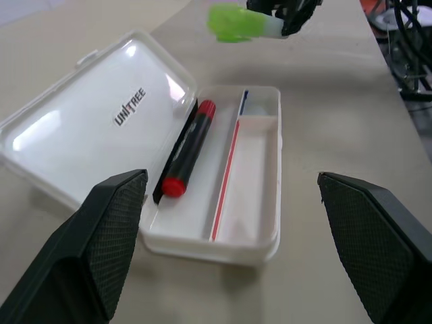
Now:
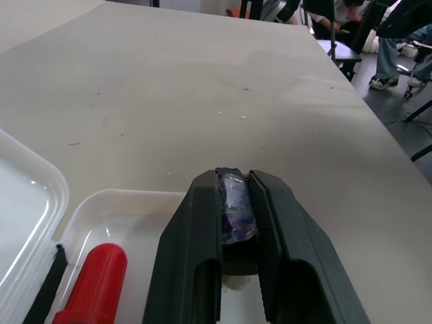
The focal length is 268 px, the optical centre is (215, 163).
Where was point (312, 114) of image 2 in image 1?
[345, 60]
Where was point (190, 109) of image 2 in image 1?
[264, 60]
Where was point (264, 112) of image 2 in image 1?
[312, 60]
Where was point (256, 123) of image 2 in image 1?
[305, 65]
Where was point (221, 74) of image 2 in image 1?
[286, 41]
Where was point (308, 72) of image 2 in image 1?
[353, 35]
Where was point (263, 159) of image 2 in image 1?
[305, 81]
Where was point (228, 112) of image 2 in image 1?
[288, 61]
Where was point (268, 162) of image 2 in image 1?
[308, 82]
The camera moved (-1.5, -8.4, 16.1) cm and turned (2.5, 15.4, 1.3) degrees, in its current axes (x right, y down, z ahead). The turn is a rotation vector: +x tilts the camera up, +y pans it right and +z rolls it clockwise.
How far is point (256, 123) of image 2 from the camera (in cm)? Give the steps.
Same point in image 1: (305, 65)
Lens distortion: small
Corrected for the turn = (305, 65) rotated by (-2.5, -15.4, -1.3) degrees = (227, 81)
Disparity in y = 81 − 123 = -42 px
Pixels from centre = 81 − 163 = -82 px
Depth = (focal length × move down − pixels from centre × move ahead) / disparity = (268 × (-8.4) − (-82) × 16.1) / (-42) = (-2251.2 − (-1320.2)) / (-42) = -931 / (-42) = 22.2 cm
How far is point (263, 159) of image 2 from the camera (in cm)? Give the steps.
Same point in image 1: (305, 81)
Lens distortion: small
Corrected for the turn = (305, 81) rotated by (-2.5, -15.4, -1.3) degrees = (228, 96)
Disparity in y = 96 − 159 = -63 px
Pixels from centre = 96 − 163 = -67 px
Depth = (focal length × move down − pixels from centre × move ahead) / disparity = (268 × (-8.4) − (-67) × 16.1) / (-63) = (-2251.2 − (-1078.7)) / (-63) = -1172.5 / (-63) = 18.6 cm
